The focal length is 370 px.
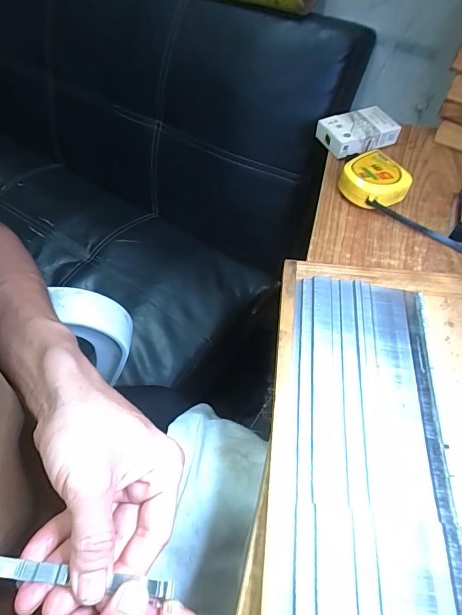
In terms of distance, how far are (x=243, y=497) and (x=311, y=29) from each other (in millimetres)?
677

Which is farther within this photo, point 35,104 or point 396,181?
point 35,104

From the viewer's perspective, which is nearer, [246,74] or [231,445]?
[231,445]

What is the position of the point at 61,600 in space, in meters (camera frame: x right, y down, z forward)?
(-0.093, 0.161, 0.203)

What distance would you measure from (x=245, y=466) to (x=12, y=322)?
291 mm

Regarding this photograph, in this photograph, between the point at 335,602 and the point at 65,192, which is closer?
the point at 335,602

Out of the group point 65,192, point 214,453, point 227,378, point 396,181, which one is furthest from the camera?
point 65,192

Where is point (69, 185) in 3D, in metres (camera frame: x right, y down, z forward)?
(-0.463, -0.351, 1.064)

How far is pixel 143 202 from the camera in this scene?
995 mm

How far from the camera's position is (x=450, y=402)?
29.5cm

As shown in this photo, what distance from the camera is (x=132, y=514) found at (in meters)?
0.238

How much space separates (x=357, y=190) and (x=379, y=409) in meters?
0.237

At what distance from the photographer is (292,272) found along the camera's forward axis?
34.8cm

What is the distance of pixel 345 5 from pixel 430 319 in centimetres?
55.1

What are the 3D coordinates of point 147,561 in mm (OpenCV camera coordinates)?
(-49, 151, 220)

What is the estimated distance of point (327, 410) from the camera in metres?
0.286

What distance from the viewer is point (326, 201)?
43.4cm

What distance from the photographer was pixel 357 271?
345mm

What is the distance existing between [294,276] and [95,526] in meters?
0.249

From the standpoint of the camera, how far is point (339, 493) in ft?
0.833

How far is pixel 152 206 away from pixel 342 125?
2.045 ft

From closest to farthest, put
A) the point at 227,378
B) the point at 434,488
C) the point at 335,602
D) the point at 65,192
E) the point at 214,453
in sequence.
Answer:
the point at 335,602 → the point at 434,488 → the point at 214,453 → the point at 227,378 → the point at 65,192

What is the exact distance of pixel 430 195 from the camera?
435mm
